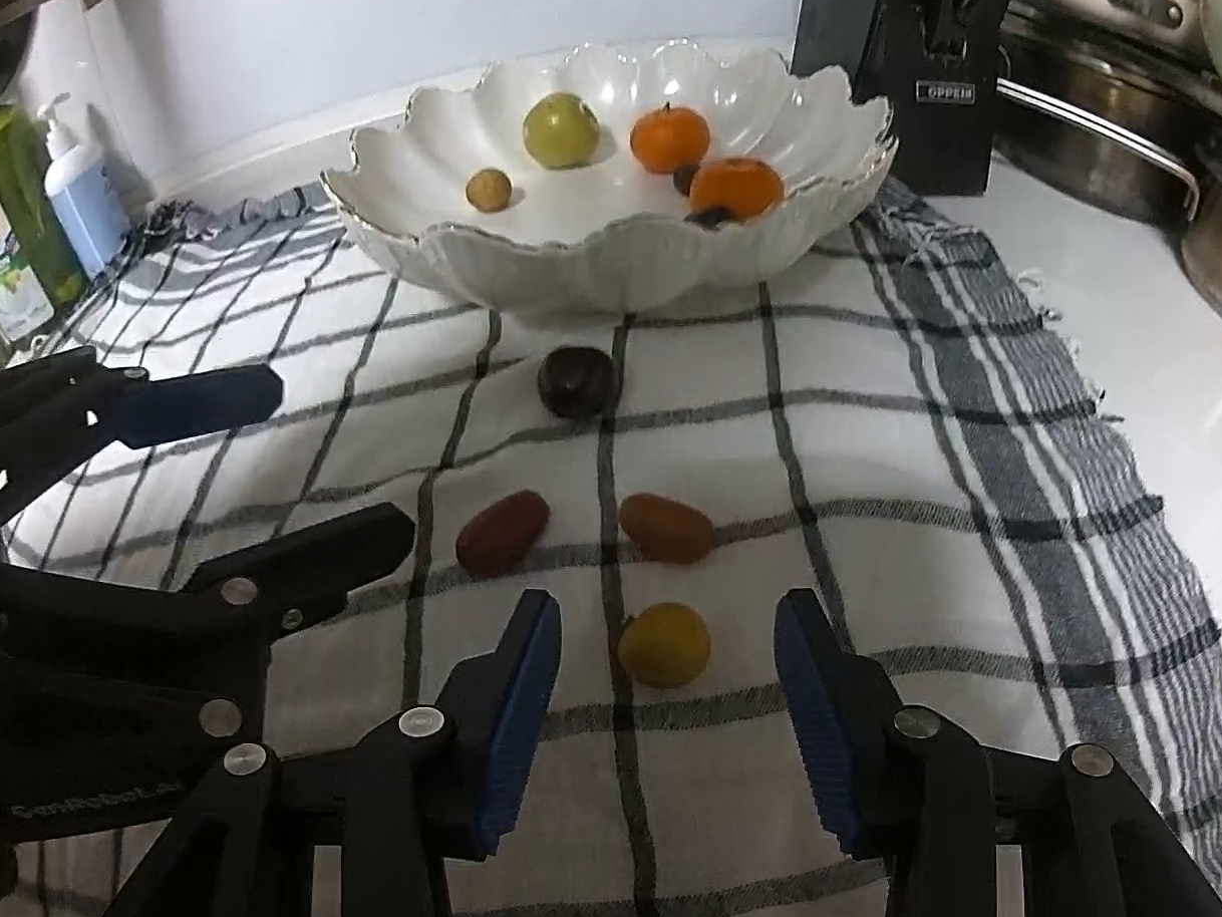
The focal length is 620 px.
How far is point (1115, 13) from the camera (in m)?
0.247
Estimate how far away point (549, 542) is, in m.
0.188
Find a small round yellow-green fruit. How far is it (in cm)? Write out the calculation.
Location: (666, 646)
Opposite edges: (640, 614), (692, 681)
Size in the image = √((692 - 640)² + (681 - 614)²) = 85 px
Actual size ≈ 2.1 cm
Distance from the camera = focal length × actual size / size in the image = 620 × 2.1 / 85 = 15.3 cm
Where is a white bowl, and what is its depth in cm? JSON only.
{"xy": [599, 234], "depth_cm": 18.3}
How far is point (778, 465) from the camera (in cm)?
20.4
